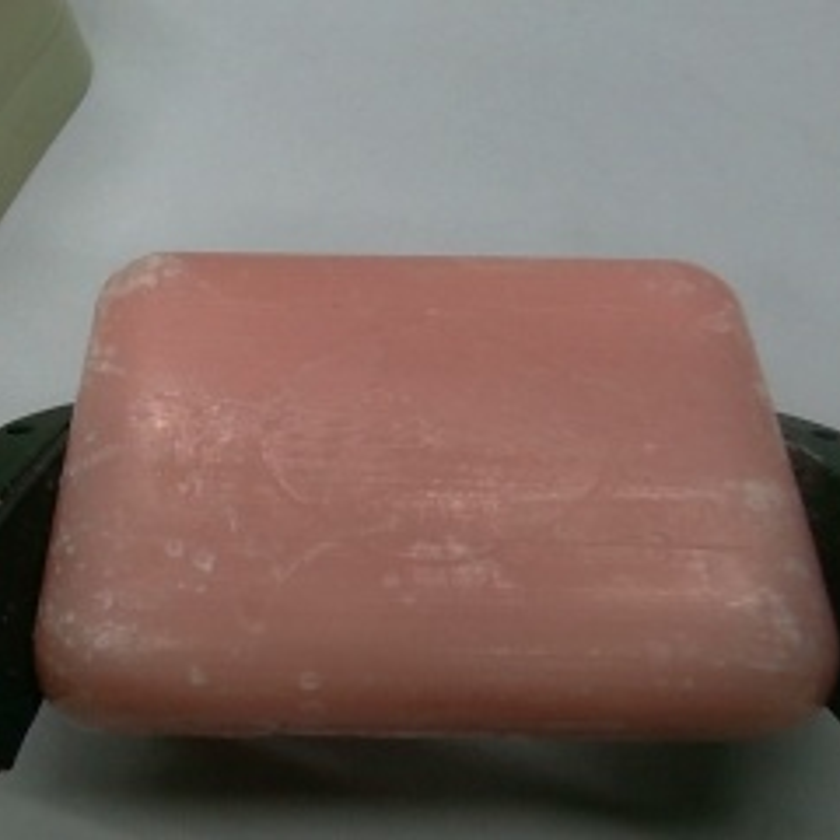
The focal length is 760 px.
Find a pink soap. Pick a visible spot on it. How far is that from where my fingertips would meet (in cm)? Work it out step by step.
Where the fingertips would meet: pixel (405, 463), depth ≈ 11.2 cm
Pink soap: pixel (432, 516), depth ≈ 6.4 cm
Forward = object depth − fingertip depth = 6.4 − 11.2 = -4.8 cm
Right of the fingertips ≈ -0.2 cm
Down from the fingertips ≈ 0.2 cm
Total distance = √(forward² + right² + down²) = √((-4.8)² + (-0.2)² + 0.2²) = 4.8 cm
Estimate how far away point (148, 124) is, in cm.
13.8
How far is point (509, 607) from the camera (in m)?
0.061
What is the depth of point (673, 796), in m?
0.088
